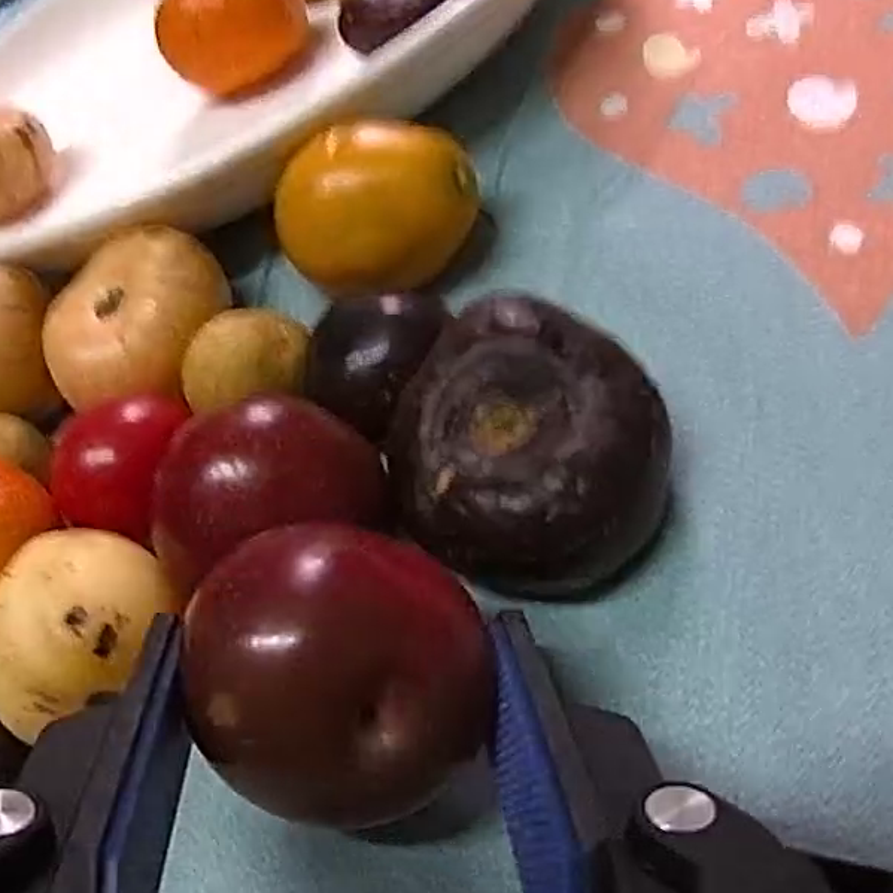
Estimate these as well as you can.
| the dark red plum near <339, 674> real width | 4 centimeters |
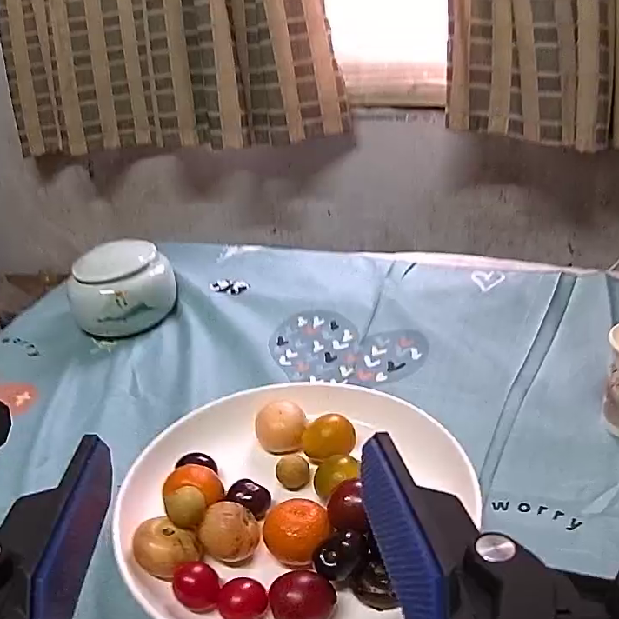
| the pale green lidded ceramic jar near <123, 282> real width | 13 centimeters |
